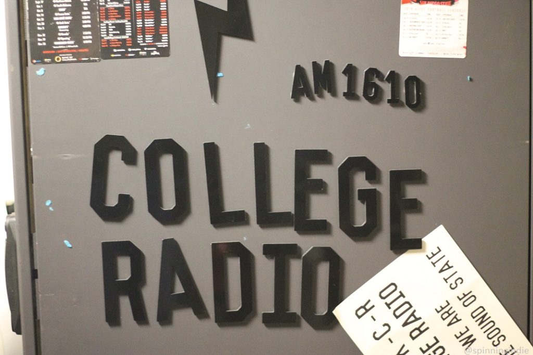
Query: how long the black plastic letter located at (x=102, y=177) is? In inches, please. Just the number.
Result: 5.0
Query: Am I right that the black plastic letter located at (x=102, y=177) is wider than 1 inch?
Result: yes
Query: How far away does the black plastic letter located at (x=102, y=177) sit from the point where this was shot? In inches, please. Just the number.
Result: 30.8
